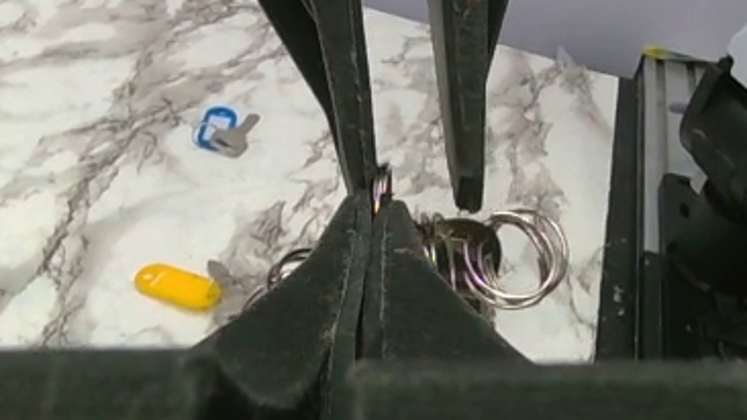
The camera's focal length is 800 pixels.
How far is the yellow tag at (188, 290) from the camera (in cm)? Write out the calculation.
Actual size ≈ 5.0 cm
Opposite edges: (135, 275), (220, 299)
Apparent size = √((220 − 135)² + (299 − 275)²) = 88 px
Distance = focal length × actual size / apparent size = 800 × 5.0 / 88 = 45.5 cm
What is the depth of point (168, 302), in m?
0.428
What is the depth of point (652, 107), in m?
0.700
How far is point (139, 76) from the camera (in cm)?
60.1
